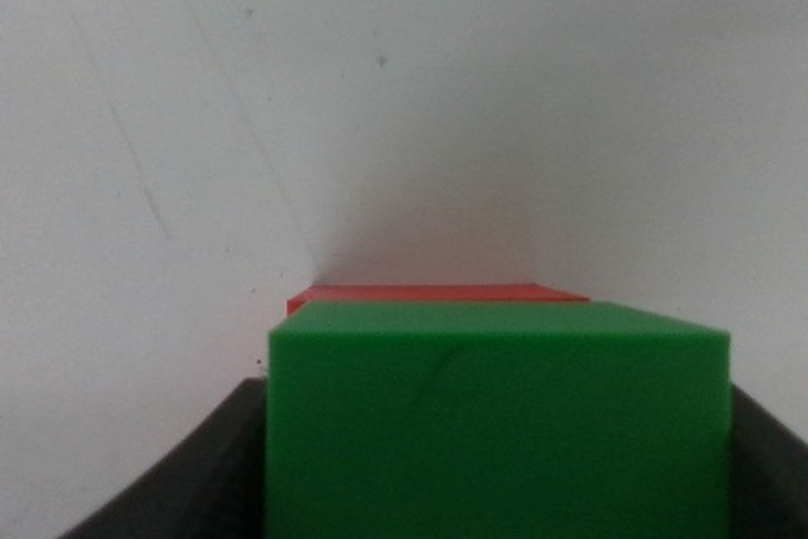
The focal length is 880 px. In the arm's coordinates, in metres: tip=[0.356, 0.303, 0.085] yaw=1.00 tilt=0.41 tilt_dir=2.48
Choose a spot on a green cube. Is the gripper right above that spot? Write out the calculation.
Green cube: pixel (498, 438)
Going straight down, the gripper lands at: (477, 456)
Gap right in the image ≈ 0.000 m
Gap up in the image ≈ 0.007 m
Image right, in the arm's axes = (cos(yaw), sin(yaw)) = (cos(1.00), sin(1.00)) = (0.540, 0.841)
Image up, in the arm's axes = (-sin(yaw), cos(yaw)) = (-0.841, 0.540)
Move = gap right × image right + gap up × image up = 0.000 × (0.540, 0.841) + 0.007 × (-0.841, 0.540) = (-0.006, 0.004) m
Target = tip + move = (0.356, 0.303) + (-0.006, 0.004) = (0.350, 0.307) m
Distance to move = √((-0.006)² + 0.004²) = 0.007 m
Lined up (within 0.02 m)? 0.007 < 0.02, so yes
